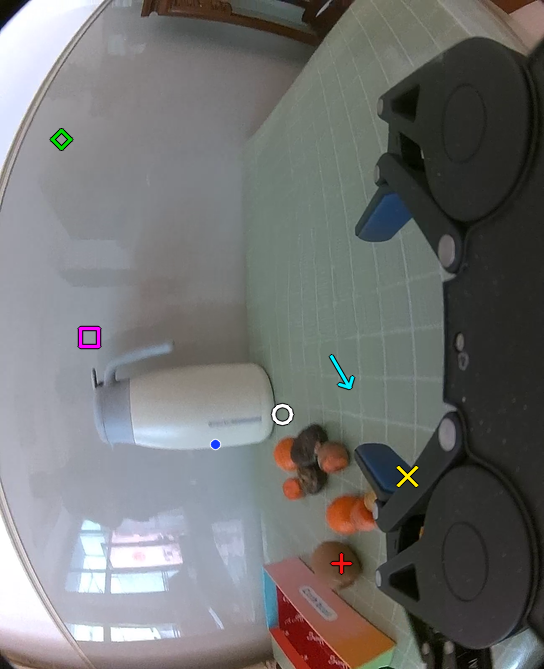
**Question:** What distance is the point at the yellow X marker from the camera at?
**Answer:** 6.9cm

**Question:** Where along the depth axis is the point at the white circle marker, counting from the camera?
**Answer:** 43.4cm

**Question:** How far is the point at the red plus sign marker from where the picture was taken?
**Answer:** 25.2cm

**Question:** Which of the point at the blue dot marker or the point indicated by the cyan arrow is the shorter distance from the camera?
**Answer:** The point indicated by the cyan arrow

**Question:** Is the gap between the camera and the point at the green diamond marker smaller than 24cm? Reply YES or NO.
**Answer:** NO

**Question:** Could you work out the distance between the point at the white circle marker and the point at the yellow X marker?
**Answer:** 37.2cm

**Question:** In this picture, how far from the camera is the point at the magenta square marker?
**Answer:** 46.3cm

